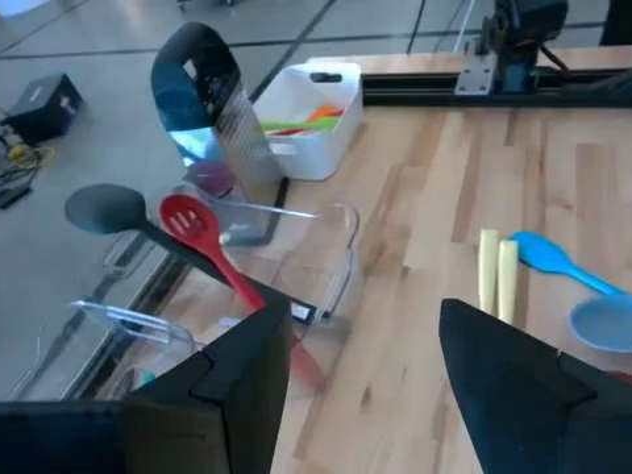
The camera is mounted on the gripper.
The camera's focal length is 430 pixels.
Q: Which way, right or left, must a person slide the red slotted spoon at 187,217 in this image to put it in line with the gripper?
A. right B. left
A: A
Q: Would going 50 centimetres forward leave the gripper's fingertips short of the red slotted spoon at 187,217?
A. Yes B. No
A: B
